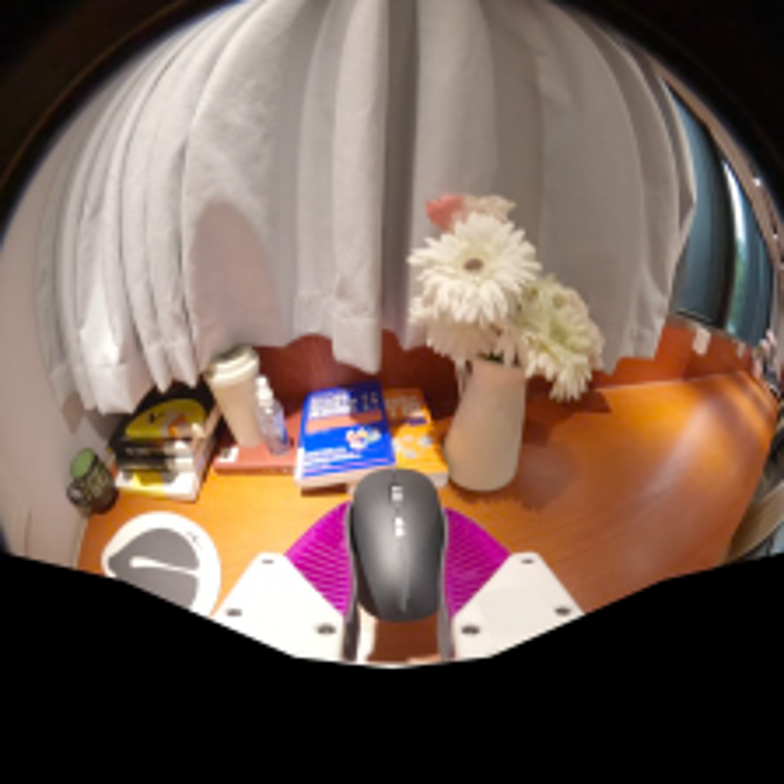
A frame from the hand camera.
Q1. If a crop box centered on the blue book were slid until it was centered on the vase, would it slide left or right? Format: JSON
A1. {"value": "right"}

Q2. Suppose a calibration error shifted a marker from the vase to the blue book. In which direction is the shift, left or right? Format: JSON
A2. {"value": "left"}

